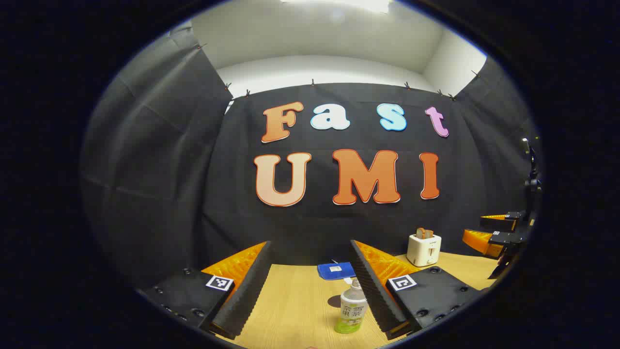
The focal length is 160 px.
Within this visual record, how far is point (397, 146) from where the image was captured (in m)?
0.71

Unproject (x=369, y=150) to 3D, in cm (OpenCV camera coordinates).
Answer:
(30.2, -15.9, 73.3)

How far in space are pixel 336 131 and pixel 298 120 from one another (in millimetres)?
232

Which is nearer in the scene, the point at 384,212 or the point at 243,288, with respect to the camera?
the point at 243,288

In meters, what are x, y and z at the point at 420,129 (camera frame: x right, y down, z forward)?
(0.640, -0.317, 0.695)

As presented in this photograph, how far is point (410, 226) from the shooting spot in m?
0.62

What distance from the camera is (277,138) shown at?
82.2cm

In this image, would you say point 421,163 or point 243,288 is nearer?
point 243,288

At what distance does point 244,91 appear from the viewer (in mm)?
1015

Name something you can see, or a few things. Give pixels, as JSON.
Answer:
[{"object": "folded blue cloth", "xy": [335, 270]}, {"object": "small water bottle", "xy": [352, 311]}, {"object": "wooden table", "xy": [291, 305]}]

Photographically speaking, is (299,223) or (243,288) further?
(299,223)

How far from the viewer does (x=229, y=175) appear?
759mm

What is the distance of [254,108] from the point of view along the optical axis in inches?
35.31

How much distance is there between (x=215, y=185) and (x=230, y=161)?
0.18m

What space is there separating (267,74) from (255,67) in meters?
0.22

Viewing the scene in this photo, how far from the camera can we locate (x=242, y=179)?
2.472ft

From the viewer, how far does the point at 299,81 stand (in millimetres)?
1004

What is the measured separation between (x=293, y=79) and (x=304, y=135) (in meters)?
0.68
